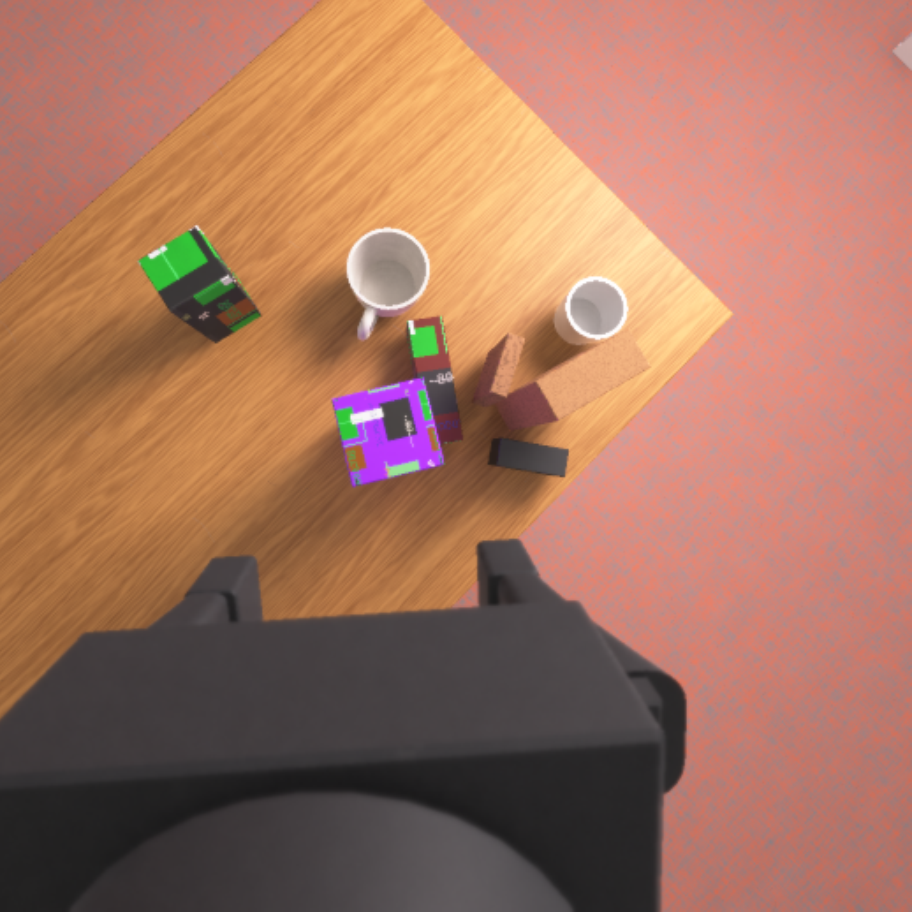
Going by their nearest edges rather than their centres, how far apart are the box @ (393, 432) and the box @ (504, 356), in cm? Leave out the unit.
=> 5.9
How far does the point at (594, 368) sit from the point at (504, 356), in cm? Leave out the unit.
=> 8.3
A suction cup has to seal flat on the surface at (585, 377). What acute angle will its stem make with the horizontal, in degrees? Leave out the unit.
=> 90
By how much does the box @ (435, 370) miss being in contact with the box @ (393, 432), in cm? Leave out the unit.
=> 0.5
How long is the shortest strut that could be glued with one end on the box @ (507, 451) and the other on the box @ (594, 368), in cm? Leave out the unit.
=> 1.1
